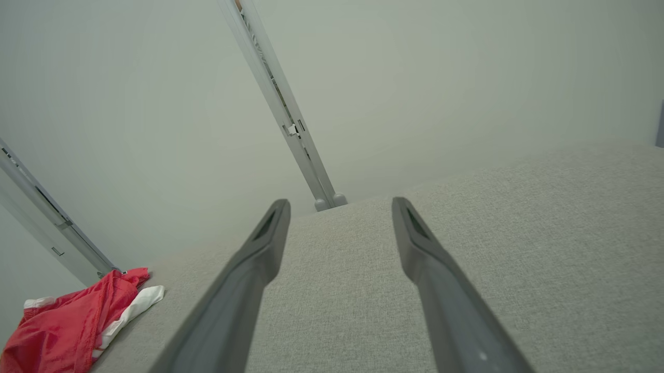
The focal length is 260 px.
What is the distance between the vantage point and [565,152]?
1.274 feet

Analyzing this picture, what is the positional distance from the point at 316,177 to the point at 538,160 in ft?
1.870

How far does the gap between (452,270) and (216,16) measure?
808 millimetres

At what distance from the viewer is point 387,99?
2.265 ft

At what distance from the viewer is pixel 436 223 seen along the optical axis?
0.339 metres

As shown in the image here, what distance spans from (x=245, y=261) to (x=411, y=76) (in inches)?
27.36

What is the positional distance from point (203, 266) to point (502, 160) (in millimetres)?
801

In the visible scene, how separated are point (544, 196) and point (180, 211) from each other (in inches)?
41.00

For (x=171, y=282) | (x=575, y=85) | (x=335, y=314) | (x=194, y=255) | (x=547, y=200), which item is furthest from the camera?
(x=575, y=85)

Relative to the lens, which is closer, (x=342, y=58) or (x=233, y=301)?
(x=233, y=301)

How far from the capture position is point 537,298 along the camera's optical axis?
0.213 meters

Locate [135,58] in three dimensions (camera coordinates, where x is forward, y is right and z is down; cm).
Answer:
(71.6, -56.6, -36.4)

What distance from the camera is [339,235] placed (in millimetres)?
398

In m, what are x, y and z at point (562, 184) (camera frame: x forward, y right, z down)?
(0.320, 0.295, 0.000)

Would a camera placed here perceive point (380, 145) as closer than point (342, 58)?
No

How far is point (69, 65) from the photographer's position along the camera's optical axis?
2.431ft

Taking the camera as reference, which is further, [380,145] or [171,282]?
[380,145]

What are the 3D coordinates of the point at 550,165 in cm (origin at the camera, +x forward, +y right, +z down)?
(36.9, 32.1, -2.8)

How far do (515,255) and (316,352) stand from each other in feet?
0.720

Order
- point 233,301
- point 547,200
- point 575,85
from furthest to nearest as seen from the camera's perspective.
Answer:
1. point 575,85
2. point 547,200
3. point 233,301

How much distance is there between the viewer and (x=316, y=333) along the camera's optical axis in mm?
261

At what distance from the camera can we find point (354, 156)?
0.774 m

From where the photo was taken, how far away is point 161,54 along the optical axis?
704mm
